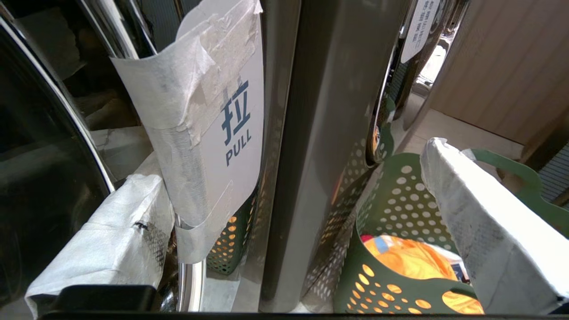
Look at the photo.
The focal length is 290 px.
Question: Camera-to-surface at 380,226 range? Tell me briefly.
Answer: 59.0 cm from the camera.

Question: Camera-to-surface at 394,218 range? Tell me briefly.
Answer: 57.0 cm from the camera.

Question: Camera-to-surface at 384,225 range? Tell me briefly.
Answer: 58.5 cm from the camera.

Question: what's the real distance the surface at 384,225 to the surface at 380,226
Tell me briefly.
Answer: 0.8 cm or so.

